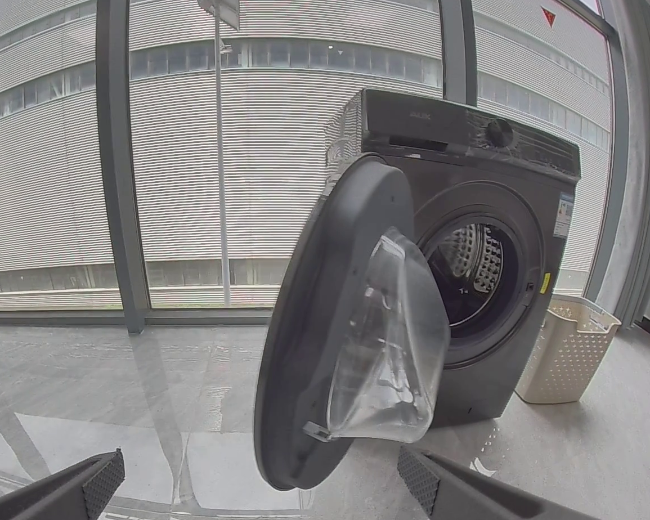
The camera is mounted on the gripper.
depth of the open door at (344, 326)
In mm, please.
Looks like 255 millimetres.
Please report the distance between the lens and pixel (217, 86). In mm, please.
The camera is 1090 millimetres from pixel (217, 86).
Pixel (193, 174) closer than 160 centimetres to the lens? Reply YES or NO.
YES
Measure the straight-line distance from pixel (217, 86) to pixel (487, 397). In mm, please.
Just about 1477 millimetres.
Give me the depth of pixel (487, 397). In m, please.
Estimated at 0.786 metres.
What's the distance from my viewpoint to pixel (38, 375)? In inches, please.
Its depth is about 28.0 inches.
